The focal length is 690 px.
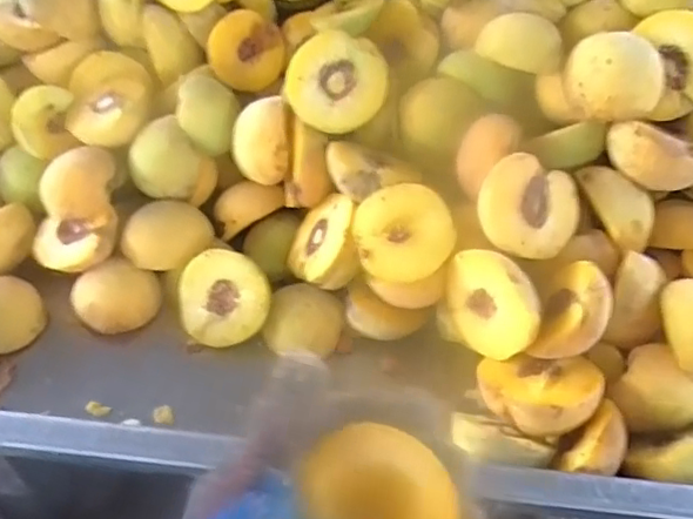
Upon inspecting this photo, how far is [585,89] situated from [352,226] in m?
0.181

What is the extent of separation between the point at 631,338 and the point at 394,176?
0.187 m

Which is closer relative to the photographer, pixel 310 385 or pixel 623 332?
pixel 310 385

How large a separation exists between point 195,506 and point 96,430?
0.488 feet

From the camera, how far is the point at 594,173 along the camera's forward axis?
1.594 ft

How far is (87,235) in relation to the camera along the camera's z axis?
0.519 meters

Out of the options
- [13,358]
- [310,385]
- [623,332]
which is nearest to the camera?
[310,385]

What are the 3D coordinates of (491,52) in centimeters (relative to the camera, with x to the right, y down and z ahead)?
(10.3, -14.7, 48.8)

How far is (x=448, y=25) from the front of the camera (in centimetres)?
56.6

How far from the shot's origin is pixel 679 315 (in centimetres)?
41.9

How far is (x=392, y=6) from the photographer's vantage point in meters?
0.574

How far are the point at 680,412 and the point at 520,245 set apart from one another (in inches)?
5.47

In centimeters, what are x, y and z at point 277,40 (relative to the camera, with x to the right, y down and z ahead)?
(-5.8, -18.5, 58.4)

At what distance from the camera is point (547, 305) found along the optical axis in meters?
0.451

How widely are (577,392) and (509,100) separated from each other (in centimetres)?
22.5

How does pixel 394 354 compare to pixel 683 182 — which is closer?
pixel 683 182

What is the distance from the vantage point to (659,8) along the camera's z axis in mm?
482

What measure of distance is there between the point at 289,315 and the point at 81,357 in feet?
0.519

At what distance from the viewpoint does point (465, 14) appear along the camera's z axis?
1.810ft

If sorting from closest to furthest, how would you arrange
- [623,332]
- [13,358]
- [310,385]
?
[310,385], [623,332], [13,358]

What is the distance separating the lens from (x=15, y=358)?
0.505m

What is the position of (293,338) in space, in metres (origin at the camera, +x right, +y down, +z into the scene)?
(-0.039, 0.058, 0.506)

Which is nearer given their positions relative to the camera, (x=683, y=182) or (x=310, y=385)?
(x=310, y=385)
